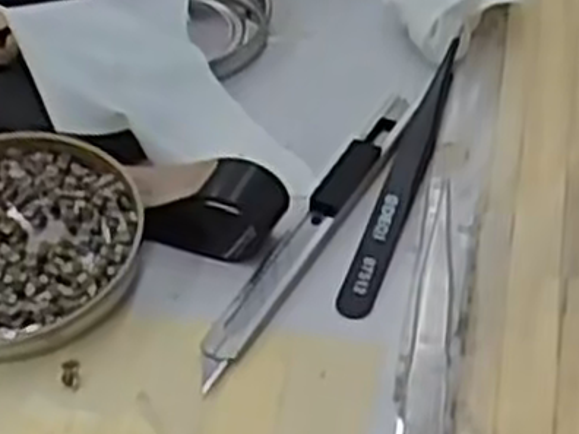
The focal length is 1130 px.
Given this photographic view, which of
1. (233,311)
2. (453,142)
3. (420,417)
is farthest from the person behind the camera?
(453,142)

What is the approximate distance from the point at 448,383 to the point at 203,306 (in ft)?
0.236

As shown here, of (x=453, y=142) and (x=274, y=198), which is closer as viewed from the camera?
(x=274, y=198)

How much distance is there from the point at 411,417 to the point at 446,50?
0.158 m

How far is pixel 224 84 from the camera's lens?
393mm

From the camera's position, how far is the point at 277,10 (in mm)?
428

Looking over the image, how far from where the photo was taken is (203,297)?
319 millimetres

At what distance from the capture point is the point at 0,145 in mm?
347

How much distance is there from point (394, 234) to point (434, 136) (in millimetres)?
52

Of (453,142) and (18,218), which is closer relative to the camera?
(18,218)

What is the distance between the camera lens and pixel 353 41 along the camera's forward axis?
42.4cm

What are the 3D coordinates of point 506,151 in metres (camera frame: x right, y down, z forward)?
(0.070, -0.021, 0.364)

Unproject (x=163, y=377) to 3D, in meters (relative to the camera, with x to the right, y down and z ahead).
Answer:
(-0.033, 0.042, 0.295)

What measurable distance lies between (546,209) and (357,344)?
7.7 cm

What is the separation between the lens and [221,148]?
1.215ft

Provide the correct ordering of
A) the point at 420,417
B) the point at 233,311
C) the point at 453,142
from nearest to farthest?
the point at 420,417, the point at 233,311, the point at 453,142

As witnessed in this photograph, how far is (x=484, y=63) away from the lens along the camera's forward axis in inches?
16.21

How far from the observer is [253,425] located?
283mm

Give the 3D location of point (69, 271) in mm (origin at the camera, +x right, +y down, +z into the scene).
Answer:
(-62, 15, 316)

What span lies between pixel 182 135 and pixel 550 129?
12.0cm

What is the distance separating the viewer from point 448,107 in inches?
15.78

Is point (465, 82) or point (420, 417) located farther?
point (465, 82)

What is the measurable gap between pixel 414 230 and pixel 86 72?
11.7 centimetres
